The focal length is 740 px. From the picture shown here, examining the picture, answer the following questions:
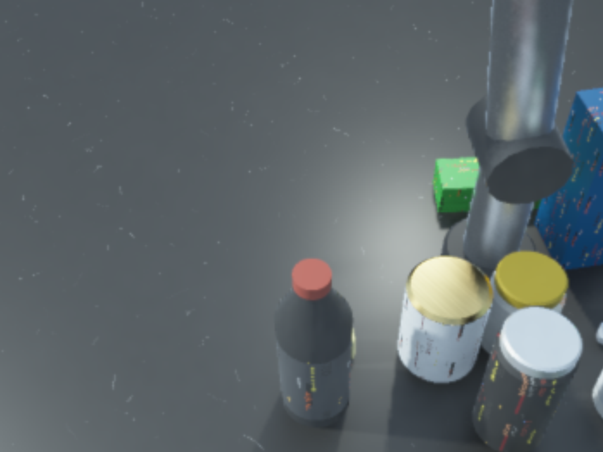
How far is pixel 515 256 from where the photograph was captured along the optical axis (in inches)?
27.53

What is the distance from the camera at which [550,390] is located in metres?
0.591

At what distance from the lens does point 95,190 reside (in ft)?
2.989

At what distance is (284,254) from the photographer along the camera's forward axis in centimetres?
83.8

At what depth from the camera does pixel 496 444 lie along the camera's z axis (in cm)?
67.6

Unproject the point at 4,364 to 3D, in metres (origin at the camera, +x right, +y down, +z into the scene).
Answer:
(-0.312, 0.146, 0.753)

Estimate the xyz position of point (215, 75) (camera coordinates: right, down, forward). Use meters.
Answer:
(-0.124, -0.216, 1.050)

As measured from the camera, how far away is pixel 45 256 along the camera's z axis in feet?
2.773

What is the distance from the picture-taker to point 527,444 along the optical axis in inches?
26.25

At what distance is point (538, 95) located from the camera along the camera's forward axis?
602 millimetres

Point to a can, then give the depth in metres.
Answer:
[443, 318], 0.652 metres
